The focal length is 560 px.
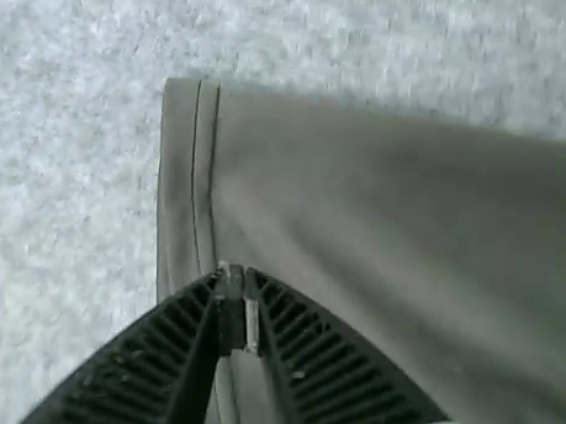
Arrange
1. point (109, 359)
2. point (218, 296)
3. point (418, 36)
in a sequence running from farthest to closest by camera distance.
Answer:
point (418, 36) > point (218, 296) > point (109, 359)

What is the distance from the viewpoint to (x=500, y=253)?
0.20 meters

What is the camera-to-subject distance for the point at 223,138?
19.3 cm

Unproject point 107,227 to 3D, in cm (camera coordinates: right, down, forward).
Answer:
(-6.3, 0.6, 20.0)

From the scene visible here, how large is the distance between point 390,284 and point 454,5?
0.10 metres

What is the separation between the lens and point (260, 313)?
114mm

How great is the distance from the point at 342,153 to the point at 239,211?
41 mm

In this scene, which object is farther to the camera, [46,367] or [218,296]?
[46,367]

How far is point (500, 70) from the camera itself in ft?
0.62

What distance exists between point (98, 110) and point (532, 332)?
0.17m

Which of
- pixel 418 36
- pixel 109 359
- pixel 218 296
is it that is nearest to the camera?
pixel 109 359

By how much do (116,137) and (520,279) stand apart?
0.15 m

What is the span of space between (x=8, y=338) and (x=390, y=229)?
0.15 meters

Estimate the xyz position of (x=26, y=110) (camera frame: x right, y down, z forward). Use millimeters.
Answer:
(-90, -36, 193)

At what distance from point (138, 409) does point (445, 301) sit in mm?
141

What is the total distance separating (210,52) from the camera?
188mm

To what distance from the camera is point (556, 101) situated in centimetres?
19.0

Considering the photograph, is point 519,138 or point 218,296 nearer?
point 218,296

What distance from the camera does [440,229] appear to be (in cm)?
19.9

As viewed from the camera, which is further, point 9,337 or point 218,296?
point 9,337

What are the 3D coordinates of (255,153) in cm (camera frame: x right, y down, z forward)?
(-0.9, -2.0, 19.4)

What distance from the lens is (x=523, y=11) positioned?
185 mm

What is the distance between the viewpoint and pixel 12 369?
211mm
